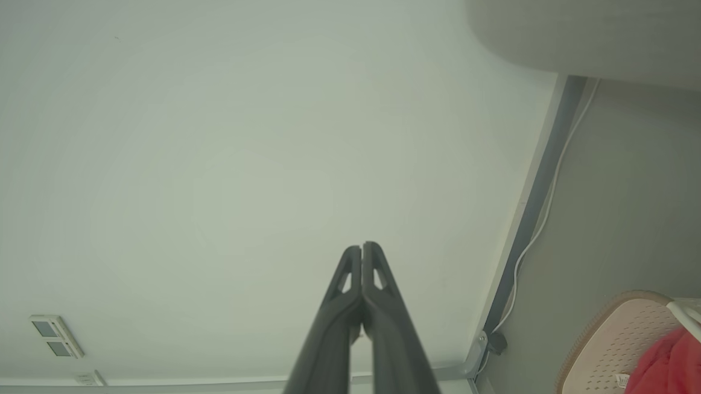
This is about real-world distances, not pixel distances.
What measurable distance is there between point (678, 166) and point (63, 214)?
113.0 cm

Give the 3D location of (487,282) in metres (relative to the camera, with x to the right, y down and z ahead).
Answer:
(0.383, 0.239, 0.800)

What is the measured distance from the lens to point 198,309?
76.0 cm

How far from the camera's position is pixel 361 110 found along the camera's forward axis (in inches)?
24.12

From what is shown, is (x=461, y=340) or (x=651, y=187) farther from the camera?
(x=461, y=340)

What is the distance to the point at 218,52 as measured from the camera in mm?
554

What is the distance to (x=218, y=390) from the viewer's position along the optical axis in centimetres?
87.0

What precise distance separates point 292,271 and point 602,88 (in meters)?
0.76

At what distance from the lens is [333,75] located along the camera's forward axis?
1.926 feet

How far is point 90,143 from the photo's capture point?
58.8cm

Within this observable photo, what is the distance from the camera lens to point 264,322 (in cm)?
79.1

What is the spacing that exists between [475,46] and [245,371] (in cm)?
101.9

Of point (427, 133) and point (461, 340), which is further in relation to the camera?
point (461, 340)

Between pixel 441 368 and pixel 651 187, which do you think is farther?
pixel 441 368

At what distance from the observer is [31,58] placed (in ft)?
1.72

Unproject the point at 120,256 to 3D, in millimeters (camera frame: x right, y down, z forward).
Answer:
(-537, 139, 687)

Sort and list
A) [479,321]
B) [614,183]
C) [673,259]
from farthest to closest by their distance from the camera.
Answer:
[479,321] > [614,183] > [673,259]

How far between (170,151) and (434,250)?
631 mm

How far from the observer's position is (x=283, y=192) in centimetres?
66.3

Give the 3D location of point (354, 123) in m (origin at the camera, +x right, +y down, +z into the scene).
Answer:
(0.007, -0.149, 0.621)

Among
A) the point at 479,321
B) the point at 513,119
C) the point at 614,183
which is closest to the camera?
the point at 614,183

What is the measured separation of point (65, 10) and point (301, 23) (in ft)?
1.26

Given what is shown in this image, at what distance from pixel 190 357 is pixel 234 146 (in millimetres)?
633
